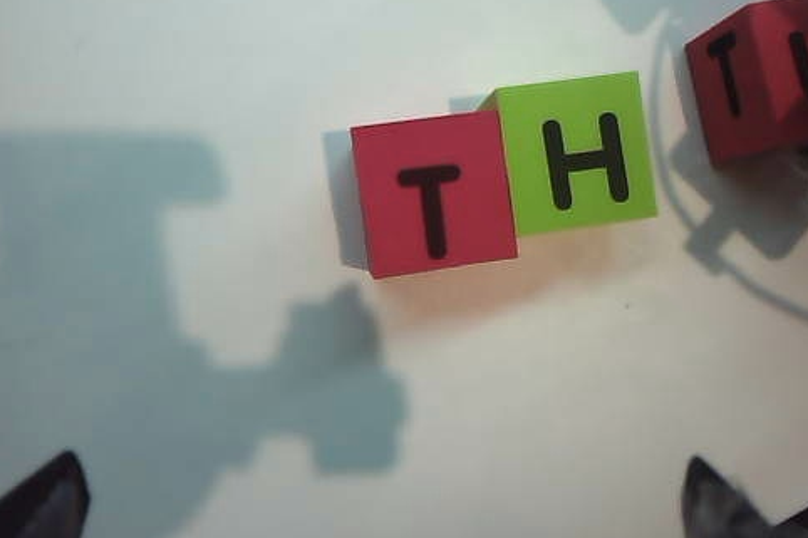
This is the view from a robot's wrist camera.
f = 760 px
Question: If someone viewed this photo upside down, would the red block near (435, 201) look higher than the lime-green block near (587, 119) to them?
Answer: yes

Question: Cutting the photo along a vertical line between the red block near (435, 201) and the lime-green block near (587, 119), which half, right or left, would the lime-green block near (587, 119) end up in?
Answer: right

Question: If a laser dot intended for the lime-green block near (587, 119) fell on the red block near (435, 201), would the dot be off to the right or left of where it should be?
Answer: left

